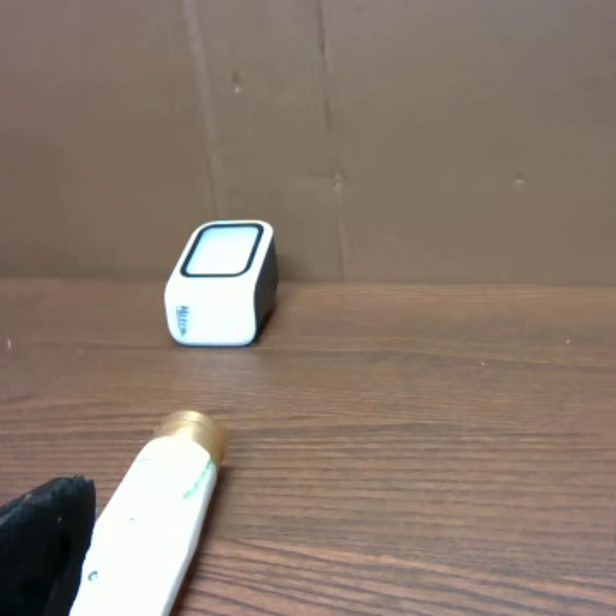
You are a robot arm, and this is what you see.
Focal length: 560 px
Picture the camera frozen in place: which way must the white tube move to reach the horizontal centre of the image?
right
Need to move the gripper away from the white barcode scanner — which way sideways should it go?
right
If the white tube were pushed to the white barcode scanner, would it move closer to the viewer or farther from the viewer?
farther
